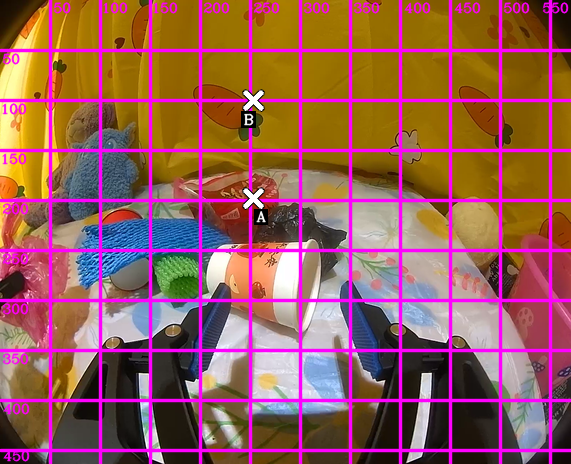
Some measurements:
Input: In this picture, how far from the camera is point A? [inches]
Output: 10.9 in.
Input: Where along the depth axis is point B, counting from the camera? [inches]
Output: 14.7 in.
